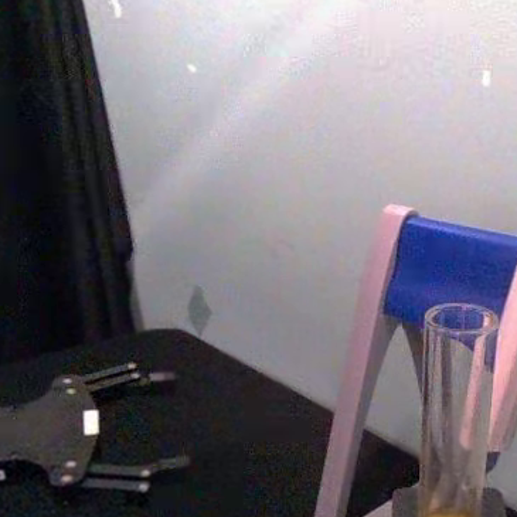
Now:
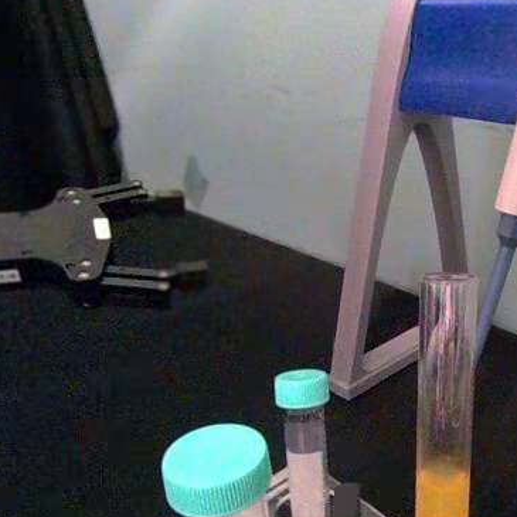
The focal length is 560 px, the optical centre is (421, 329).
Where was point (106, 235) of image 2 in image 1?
[94, 430]
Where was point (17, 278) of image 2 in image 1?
[2, 476]
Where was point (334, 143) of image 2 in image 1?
[332, 298]
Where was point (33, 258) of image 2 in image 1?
[19, 460]
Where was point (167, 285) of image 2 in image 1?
[148, 485]
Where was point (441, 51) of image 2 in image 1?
[424, 270]
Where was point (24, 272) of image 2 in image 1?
[9, 471]
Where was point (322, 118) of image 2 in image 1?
[321, 274]
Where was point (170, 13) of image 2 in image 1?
[190, 164]
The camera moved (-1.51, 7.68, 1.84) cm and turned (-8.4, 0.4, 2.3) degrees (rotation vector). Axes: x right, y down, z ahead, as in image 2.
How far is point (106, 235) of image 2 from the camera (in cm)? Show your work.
Match in image 1: (94, 430)
Lens distortion: small
With the camera's turn undone = (94, 430) rotated by (8.4, -0.4, -2.3) degrees = (97, 360)
Shift in y = 360 - 235 = 125 px
Pixels from centre = 360 - 329 = 31 px
Depth = (focal length · move down - pixels from centre · move ahead) / shift = (560 · 7.68 - 31 · 1.84) / 125 = (4300.8 - 57.04) / 125 = 4243.76 / 125 = 34.0 cm
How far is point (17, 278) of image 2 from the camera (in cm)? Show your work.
Match in image 1: (2, 476)
Lens distortion: too large to triangulate
Estimated depth ≈ 31.9 cm
